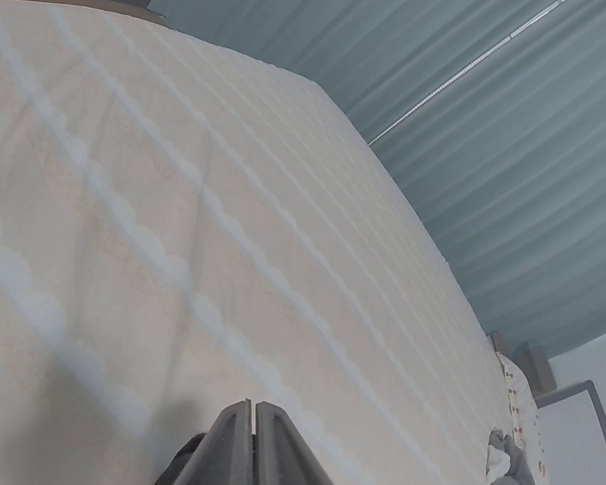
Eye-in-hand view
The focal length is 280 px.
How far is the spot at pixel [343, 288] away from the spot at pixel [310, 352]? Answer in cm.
Around 10.8cm.
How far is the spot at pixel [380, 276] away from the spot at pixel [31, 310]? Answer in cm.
Around 40.9cm.
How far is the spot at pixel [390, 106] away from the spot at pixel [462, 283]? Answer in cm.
Around 99.1cm.
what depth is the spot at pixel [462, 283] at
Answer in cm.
Roughly 148.2cm.
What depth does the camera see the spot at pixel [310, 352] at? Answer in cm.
Depth: 21.9cm.
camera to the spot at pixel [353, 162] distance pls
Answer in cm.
Depth: 70.4cm.
